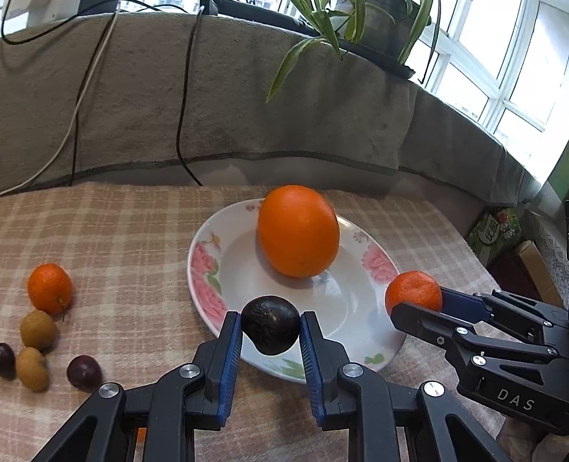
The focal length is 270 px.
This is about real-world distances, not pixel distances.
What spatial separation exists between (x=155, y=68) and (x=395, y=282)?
29.0 centimetres

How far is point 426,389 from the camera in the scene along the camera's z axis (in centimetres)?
6.2

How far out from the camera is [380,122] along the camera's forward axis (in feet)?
1.087

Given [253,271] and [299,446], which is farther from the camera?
[253,271]

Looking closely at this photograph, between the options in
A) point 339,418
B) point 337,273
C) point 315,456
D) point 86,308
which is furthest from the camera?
point 337,273

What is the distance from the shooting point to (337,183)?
406mm

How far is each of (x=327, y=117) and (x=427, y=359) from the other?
298 mm

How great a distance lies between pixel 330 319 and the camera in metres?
0.206

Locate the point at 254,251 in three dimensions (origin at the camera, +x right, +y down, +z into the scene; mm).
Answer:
(-26, 17, 234)

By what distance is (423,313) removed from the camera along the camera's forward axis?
138 millimetres

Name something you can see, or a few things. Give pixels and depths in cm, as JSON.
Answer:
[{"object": "dark round plum", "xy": [271, 325], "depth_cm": 10.8}]

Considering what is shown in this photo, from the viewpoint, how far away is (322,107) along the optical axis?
31.5 cm

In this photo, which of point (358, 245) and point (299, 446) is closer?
point (299, 446)

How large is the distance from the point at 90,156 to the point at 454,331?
0.366m

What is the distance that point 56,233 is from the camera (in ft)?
0.612

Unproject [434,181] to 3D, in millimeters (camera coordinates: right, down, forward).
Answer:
(304, -105, 482)

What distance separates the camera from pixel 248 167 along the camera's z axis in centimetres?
34.9

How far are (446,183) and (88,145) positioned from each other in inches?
24.39
